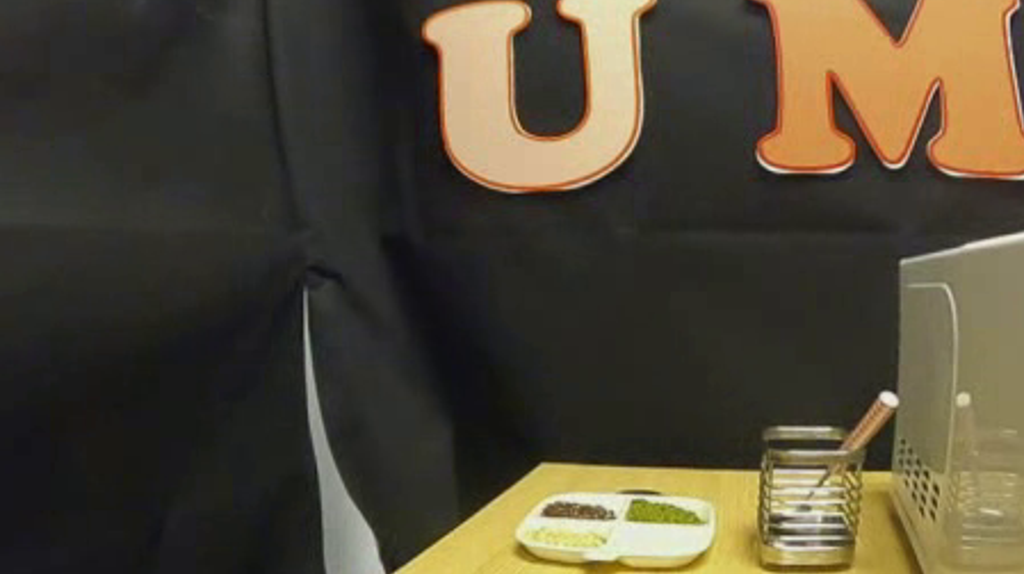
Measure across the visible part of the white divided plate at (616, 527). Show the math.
True span ≈ 16.4 cm
Edge pixels: (516, 529), (714, 529)
Span in the image = 714 - 516 = 198 px
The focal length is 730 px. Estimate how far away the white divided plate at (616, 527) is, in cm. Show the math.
Distance from the camera = focal length * true span / span in the image = 730 * 16.4 / 198 = 60.5 cm
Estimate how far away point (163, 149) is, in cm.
76.7
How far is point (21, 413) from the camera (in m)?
0.577
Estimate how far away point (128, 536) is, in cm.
69.6
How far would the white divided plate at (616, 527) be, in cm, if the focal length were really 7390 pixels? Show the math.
Distance from the camera = focal length * true span / span in the image = 7390 * 16.4 / 198 = 612.1 cm
